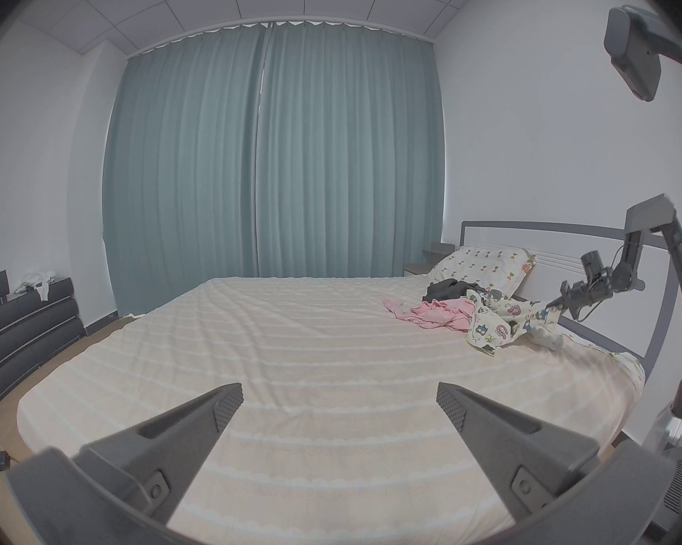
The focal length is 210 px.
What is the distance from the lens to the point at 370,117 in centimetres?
154.0

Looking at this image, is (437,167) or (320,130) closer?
(320,130)

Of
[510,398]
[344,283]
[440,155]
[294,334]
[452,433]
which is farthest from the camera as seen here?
[440,155]

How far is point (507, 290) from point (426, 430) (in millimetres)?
926

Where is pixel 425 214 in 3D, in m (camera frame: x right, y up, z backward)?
(0.794, 0.548, -1.855)

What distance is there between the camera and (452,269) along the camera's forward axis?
1.29 m

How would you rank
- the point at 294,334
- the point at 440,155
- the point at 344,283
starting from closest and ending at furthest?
the point at 294,334, the point at 344,283, the point at 440,155

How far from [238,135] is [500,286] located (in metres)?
2.07

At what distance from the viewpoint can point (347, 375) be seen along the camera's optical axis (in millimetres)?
468

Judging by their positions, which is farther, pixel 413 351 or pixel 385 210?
pixel 385 210

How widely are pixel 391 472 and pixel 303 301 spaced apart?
826 mm

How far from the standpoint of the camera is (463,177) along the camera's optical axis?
1.49 metres

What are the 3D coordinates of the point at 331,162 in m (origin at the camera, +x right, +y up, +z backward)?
(-0.078, 0.893, -1.586)

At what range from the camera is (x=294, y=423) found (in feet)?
1.07

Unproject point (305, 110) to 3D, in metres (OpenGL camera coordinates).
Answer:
(-0.289, 1.348, -1.466)

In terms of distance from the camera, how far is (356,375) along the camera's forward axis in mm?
468

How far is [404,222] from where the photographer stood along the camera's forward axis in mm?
1830

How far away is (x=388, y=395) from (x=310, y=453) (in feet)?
0.67

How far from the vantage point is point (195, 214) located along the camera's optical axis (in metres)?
1.47

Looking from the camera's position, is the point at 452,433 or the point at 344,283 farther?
the point at 344,283

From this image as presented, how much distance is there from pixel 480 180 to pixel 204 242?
7.237 feet

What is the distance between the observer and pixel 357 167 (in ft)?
5.33

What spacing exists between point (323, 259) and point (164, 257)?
143.3 cm
